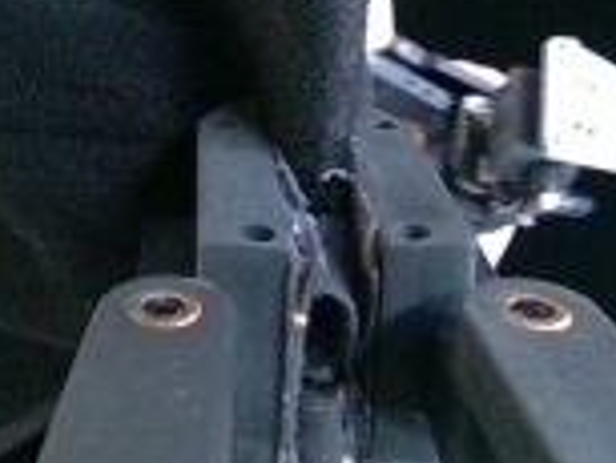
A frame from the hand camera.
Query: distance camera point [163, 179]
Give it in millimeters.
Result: 134 millimeters.
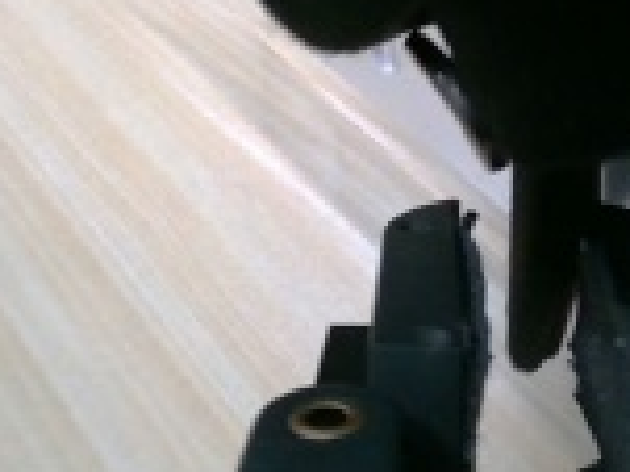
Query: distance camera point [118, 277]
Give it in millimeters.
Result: 260 millimeters.
